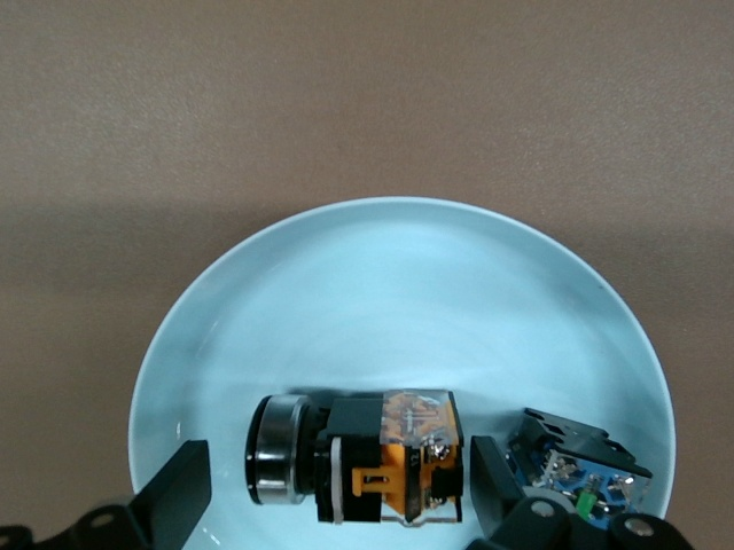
Operator: If the photo were rotated 90 degrees clockwise, would the orange switch located at <361, 461> appear below or above the blue-black switch located at <575, 473>?
Robot: above
Operator: So that the arms' paths don't cross, which object should the right-hand arm in the image handle, the blue-black switch located at <575, 473> or the orange switch located at <361, 461>?
Robot: the blue-black switch
